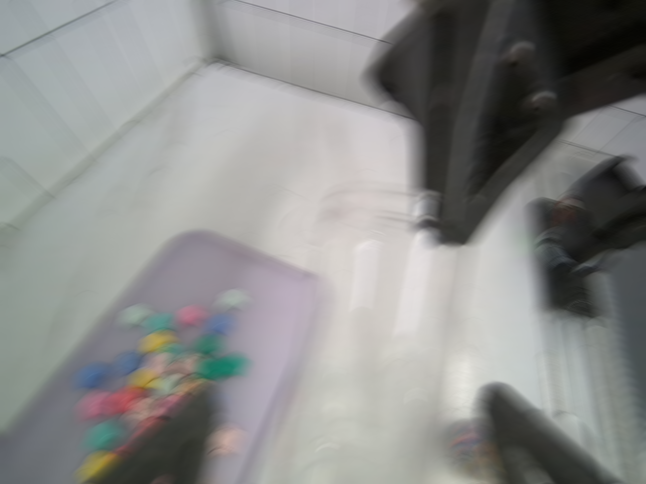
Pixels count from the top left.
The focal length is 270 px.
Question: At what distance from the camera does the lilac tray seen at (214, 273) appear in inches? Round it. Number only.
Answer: 14

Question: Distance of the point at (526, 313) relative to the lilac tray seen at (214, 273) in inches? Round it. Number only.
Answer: 16

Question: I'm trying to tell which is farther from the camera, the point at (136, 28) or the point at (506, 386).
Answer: point at (136, 28)

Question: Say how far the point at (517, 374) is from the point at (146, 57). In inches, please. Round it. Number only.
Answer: 29

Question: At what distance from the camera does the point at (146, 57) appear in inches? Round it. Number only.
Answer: 20

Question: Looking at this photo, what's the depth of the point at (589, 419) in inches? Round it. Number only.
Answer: 12

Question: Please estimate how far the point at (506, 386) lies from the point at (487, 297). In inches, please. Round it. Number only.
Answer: 4

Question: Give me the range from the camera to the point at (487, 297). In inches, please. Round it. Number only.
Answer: 14

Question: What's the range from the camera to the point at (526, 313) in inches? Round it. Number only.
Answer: 14

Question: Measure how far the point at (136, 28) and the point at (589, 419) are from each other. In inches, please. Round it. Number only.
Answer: 33

